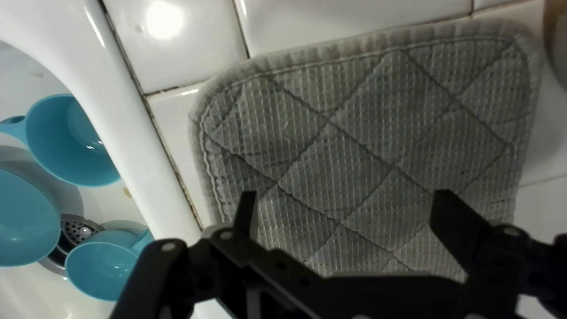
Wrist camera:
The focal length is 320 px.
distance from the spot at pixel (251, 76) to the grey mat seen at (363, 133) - 6 cm.
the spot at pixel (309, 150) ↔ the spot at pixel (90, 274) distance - 39 cm.
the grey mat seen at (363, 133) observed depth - 17 cm.
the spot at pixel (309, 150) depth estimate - 17 cm.
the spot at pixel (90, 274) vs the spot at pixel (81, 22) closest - The spot at pixel (81, 22).
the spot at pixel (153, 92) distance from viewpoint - 16 cm.
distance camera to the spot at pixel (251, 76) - 15 cm.
